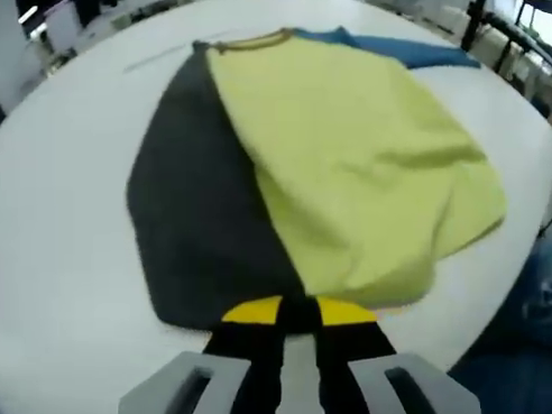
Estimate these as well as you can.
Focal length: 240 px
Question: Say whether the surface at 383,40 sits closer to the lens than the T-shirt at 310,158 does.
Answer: No.

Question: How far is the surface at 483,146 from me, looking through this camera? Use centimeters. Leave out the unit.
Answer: 19.1

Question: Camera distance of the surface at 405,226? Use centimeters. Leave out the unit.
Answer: 14.7

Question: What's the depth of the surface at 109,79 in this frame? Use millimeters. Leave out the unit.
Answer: 330

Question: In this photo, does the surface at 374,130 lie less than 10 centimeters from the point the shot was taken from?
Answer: No.

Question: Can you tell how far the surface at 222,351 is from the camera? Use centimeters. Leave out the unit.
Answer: 6.7

